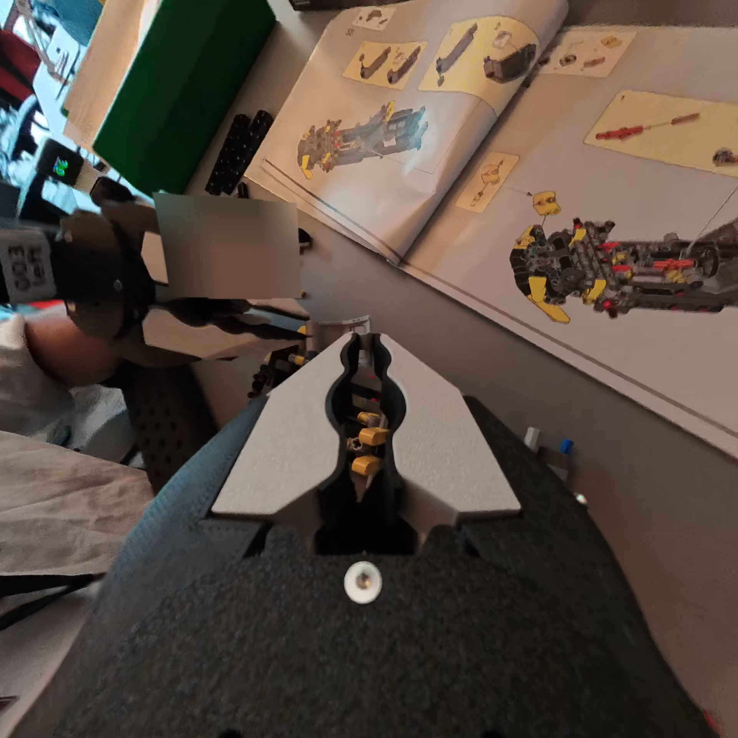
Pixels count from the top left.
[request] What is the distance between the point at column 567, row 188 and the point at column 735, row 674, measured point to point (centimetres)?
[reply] That's roughly 25.1 cm.
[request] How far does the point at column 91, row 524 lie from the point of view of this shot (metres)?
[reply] That's 0.299 m.
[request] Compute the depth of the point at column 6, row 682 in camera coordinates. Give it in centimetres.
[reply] Roughly 22.2 cm.
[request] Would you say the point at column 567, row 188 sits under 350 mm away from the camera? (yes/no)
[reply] Yes.
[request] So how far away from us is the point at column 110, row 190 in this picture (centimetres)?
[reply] Close to 49.0 cm.
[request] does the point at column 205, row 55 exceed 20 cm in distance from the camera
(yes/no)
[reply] Yes.
